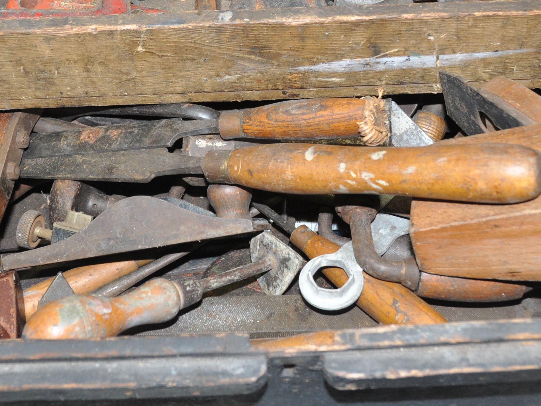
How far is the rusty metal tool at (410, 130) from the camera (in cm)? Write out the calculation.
Edge pixels: (388, 101), (432, 143)
True size parallel to the image plane ~ 4.0 cm
Size in the image = sqrt((432 - 388)**2 + (143 - 101)**2) = 61 px
Focal length ~ 1000 px
Distance from the camera = focal length * true size / size in the image = 1000 * 4.0 / 61 = 65.6 cm
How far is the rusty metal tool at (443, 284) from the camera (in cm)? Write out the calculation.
Edge pixels: (337, 196), (521, 297)
True size parallel to the image plane ~ 13.1 cm
Size in the image = sqrt((521 - 337)**2 + (297 - 196)**2) = 210 px
Distance from the camera = focal length * true size / size in the image = 1000 * 13.1 / 210 = 62.4 cm
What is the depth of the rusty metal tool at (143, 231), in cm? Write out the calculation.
Edge pixels: (2, 260), (252, 221)
True size parallel to the image plane ~ 16.2 cm
Size in the image = sqrt((252 - 2)**2 + (260 - 221)**2) = 253 px
Distance from the camera = focal length * true size / size in the image = 1000 * 16.2 / 253 = 64.0 cm
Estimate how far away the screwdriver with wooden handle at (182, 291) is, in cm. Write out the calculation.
Edge pixels: (27, 337), (295, 252)
True size parallel to the image plane ~ 17.3 cm
Size in the image = sqrt((295 - 27)**2 + (337 - 252)**2) = 281 px
Distance from the camera = focal length * true size / size in the image = 1000 * 17.3 / 281 = 61.6 cm
